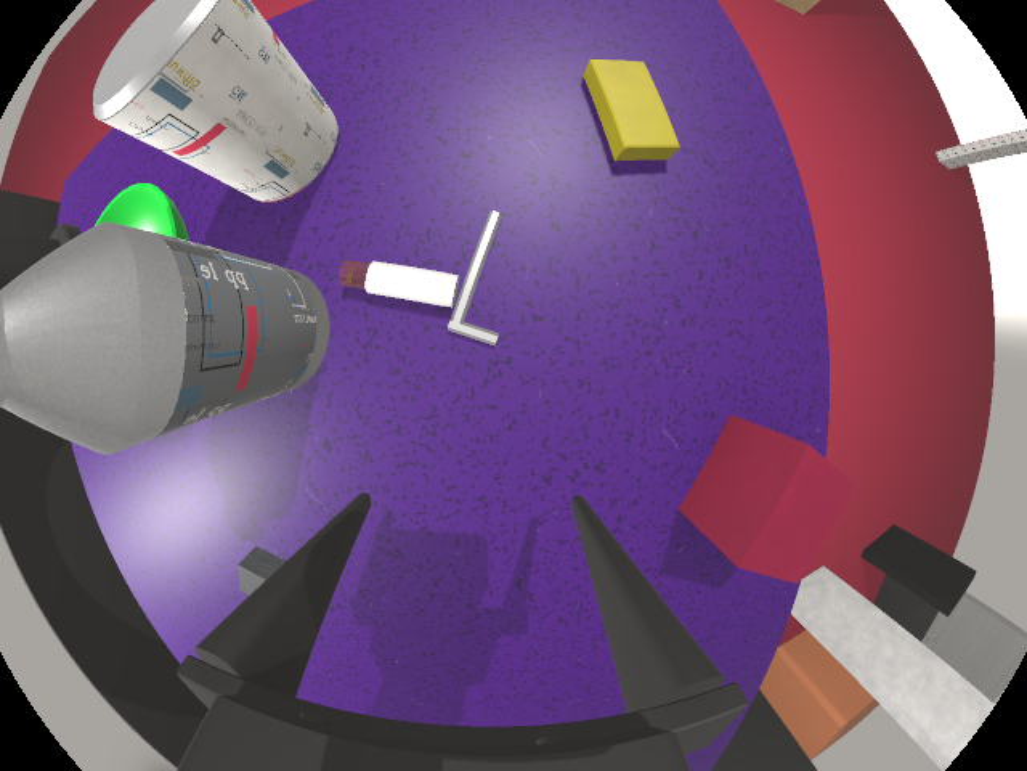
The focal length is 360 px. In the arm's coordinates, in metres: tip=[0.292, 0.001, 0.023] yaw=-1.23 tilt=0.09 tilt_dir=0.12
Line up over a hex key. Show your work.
Hex key: pixel (470, 286)
Going straight down, the gripper lands at: (475, 452)
Gap right in the image ≈ -0.001 m
Gap up in the image ≈ 0.080 m
Image right, in the arm's axes = (cos(yaw), sin(yaw)) = (cos(-1.23), sin(-1.23)) = (0.334, -0.942)
Image up, in the arm's axes = (-sin(yaw), cos(yaw)) = (0.942, 0.334)
Move = gap right · image right + gap up · image up = -0.001 · (0.334, -0.942) + 0.080 · (0.942, 0.334) = (0.075, 0.028) m
Goal = tip + move = (0.292, 0.001) + (0.075, 0.028) = (0.367, 0.029) m
Distance to move = √(0.075² + 0.028²) = 0.080 m
Lined up before moving (within 0.02 m)? 0.080 ≥ 0.02, so no
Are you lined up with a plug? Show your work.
Plug: pixel (401, 281)
Going straight down, the gripper lands at: (475, 452)
Gap right in the image ≈ -0.031 m
Gap up in the image ≈ 0.082 m
Image right, in the arm's axes = (cos(yaw), sin(yaw)) = (cos(-1.23), sin(-1.23)) = (0.334, -0.942)
Image up, in the arm's axes = (-sin(yaw), cos(yaw)) = (0.942, 0.334)
Move = gap right · image right + gap up · image up = -0.031 · (0.334, -0.942) + 0.082 · (0.942, 0.334) = (0.067, 0.057) m
Goal = tip + move = (0.292, 0.001) + (0.067, 0.057) = (0.359, 0.058) m
Distance to move = √(0.067² + 0.057²) = 0.088 m
Lined up (within 0.02 m)? 0.088 ≥ 0.02, so no
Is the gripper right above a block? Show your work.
Block: pixel (257, 569)
Going straight down, the gripper lands at: (475, 452)
Gap right in the image ≈ -0.138 m
Gap up in the image ≈ -0.076 m
Image right, in the arm's axes = (cos(yaw), sin(yaw)) = (cos(-1.23), sin(-1.23)) = (0.334, -0.942)
Image up, in the arm's axes = (-sin(yaw), cos(yaw)) = (0.942, 0.334)
Move = gap right · image right + gap up · image up = -0.138 · (0.334, -0.942) + (-0.076) · (0.942, 0.334) = (-0.118, 0.105) m
Goal = tip + move = (0.292, 0.001) + (-0.118, 0.105) = (0.174, 0.106) m
Distance to move = √((-0.118)² + 0.105²) = 0.158 m
Lined up (within 0.02 m)? 0.158 ≥ 0.02, so no
